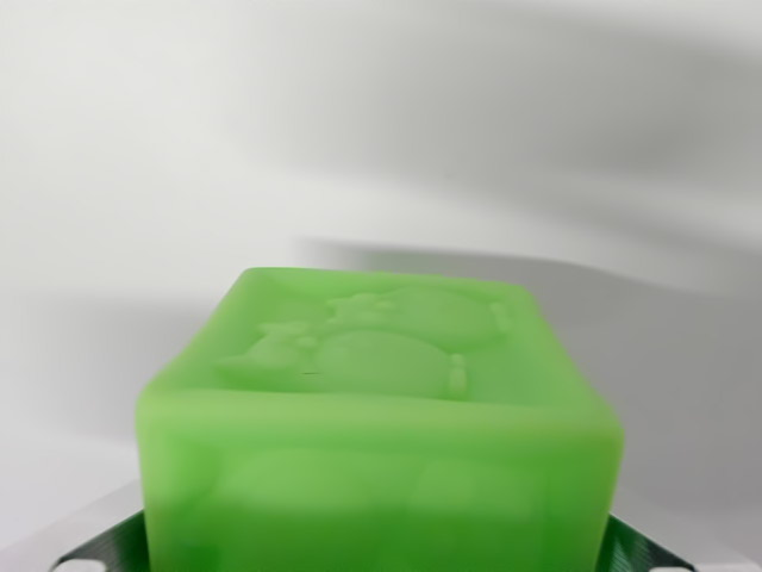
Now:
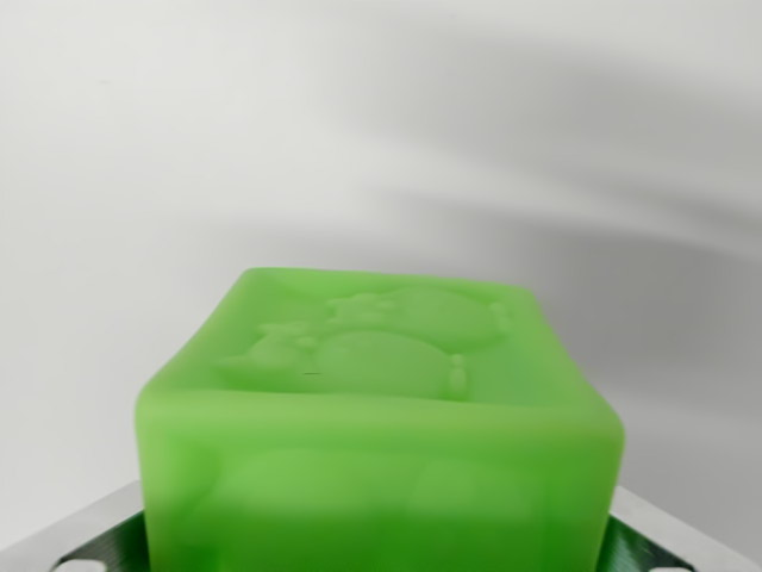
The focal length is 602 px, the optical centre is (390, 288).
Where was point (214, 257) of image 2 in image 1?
[37, 243]
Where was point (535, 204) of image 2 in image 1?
[623, 120]
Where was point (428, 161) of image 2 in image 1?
[418, 44]
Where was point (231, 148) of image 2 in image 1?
[45, 33]
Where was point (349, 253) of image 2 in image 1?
[281, 226]
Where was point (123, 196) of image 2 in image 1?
out of view
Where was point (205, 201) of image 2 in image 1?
[8, 139]
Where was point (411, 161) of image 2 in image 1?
[387, 45]
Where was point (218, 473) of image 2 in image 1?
moved
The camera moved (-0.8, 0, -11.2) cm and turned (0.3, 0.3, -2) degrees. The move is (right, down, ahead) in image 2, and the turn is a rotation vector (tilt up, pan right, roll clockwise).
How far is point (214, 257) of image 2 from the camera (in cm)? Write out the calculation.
Match in image 1: (37, 243)
Lens distortion: small
With the camera's turn undone = (37, 243) rotated by (-0.3, -0.3, 2) degrees = (35, 234)
Parallax in x = 35 - 214 = -179 px
Pixels from centre = 35 - 390 = -355 px
Depth = (focal length × move right - pixels from centre × move ahead) / parallax = (602 × (-0.8) - (-355) × (-11.2)) / (-179) = (-481.6 - 3976) / (-179) = -4457.6 / (-179) = 24.9 cm
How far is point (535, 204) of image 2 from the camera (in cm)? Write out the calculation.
Match in image 1: (623, 120)
Lens distortion: small
With the camera's turn undone = (623, 120) rotated by (-0.3, -0.3, 2) degrees = (625, 132)
Parallax in x = 625 - 535 = 90 px
Pixels from centre = 625 - 390 = 235 px
Depth = (focal length × move right - pixels from centre × move ahead) / parallax = (602 × (-0.8) - 235 × (-11.2)) / 90 = (-481.6 - (-2632)) / 90 = 2150.4 / 90 = 23.9 cm
